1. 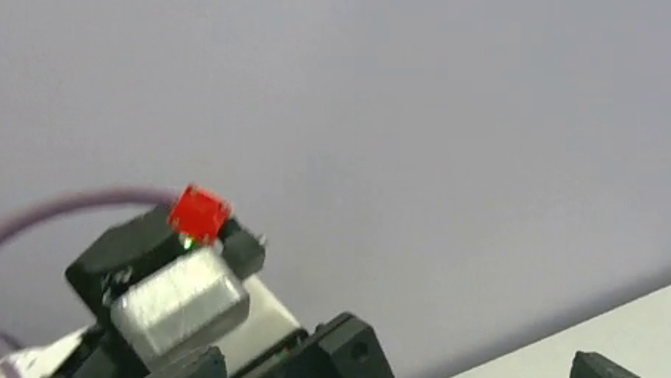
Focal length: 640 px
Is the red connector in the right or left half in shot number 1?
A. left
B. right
A. left
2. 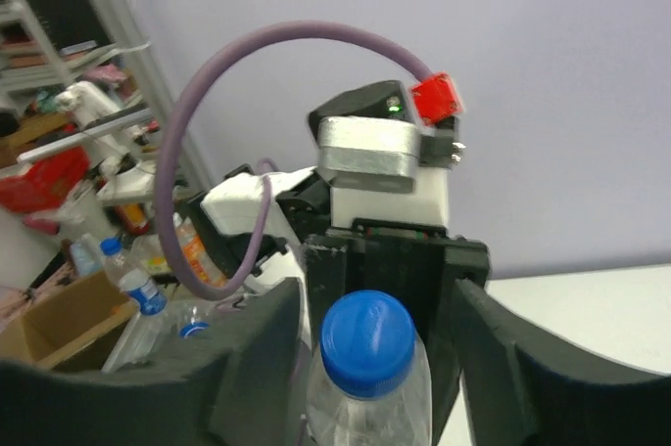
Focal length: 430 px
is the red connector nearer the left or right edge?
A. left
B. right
B. right
